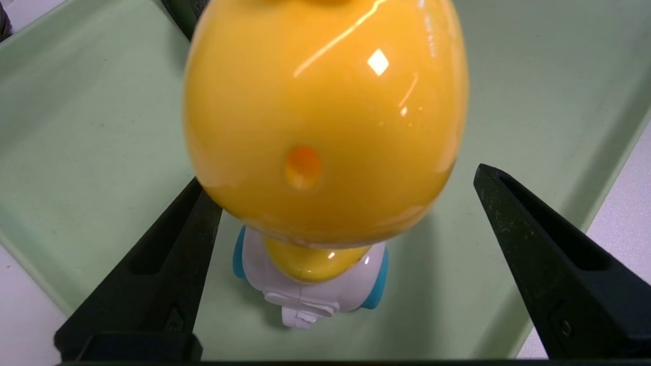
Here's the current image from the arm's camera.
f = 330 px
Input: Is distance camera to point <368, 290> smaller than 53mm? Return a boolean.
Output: false
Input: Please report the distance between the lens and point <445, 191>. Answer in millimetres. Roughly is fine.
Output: 155mm
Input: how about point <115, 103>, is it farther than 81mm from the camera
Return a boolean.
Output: true
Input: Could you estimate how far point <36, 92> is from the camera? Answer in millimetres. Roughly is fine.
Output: 169mm
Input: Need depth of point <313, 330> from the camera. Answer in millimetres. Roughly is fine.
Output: 134mm
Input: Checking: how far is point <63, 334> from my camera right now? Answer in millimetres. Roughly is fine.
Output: 60mm
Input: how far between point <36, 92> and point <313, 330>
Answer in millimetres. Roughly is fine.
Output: 183mm
